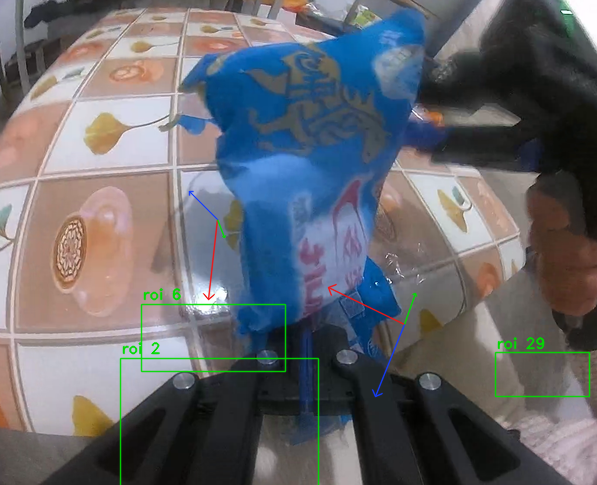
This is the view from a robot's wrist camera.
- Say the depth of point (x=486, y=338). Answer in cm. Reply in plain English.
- It's roughly 18.5 centimeters from the lens.
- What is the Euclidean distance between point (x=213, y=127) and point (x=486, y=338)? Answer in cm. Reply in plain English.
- 29.0 centimeters or so.
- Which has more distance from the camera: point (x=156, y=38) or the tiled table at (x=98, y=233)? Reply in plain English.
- I'd go with point (x=156, y=38).
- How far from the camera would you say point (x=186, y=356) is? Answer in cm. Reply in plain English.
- Approximately 9.7 centimeters.
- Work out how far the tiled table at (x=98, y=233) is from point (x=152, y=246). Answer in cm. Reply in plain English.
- Roughly 3.2 centimeters.
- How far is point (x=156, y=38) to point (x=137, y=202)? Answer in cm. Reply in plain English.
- 30.3 centimeters or so.
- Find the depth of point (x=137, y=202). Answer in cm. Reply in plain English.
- It's 12.4 centimeters away.
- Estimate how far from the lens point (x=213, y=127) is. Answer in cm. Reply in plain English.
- About 17.7 centimeters.
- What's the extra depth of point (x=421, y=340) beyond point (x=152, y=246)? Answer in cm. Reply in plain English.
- I'd say 3.6 centimeters.
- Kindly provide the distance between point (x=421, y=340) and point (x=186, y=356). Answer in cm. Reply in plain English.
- roughly 13.9 centimeters
